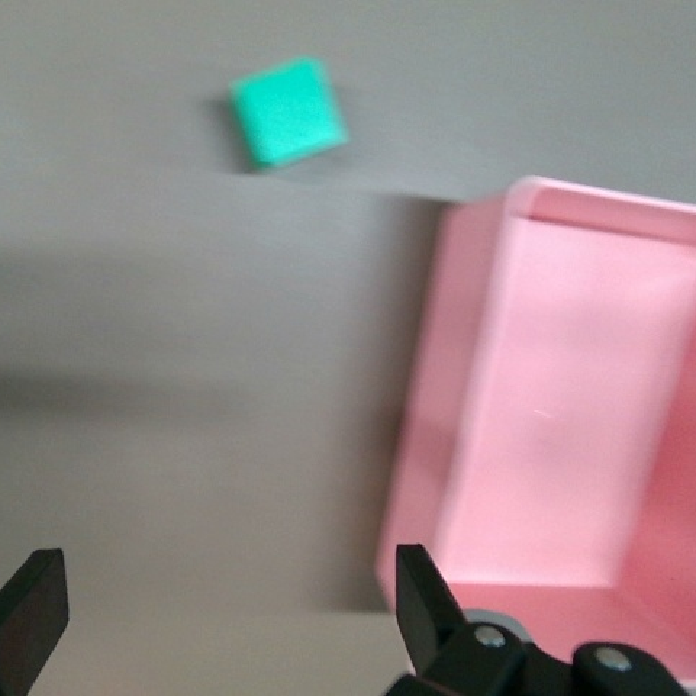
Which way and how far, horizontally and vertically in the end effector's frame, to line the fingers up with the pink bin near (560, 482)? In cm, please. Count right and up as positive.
(25.6, -8.4)

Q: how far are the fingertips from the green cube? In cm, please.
25.1

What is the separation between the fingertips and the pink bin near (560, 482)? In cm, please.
39.5

